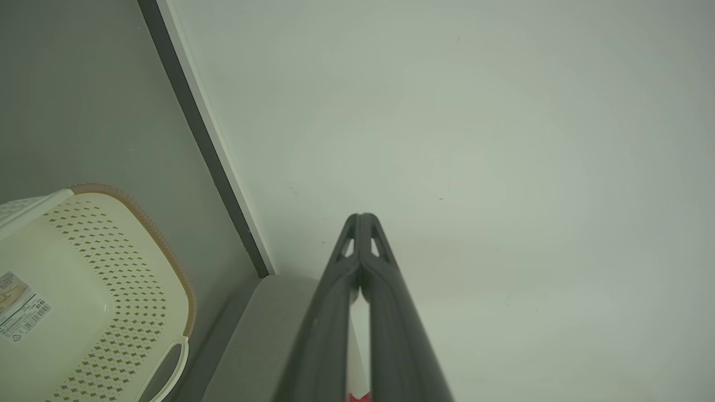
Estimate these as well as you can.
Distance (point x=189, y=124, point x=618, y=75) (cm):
91.2
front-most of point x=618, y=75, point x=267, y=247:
point x=618, y=75
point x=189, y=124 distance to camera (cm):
62.5
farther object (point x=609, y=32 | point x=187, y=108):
point x=187, y=108
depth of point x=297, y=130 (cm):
62.5
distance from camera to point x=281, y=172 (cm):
68.4
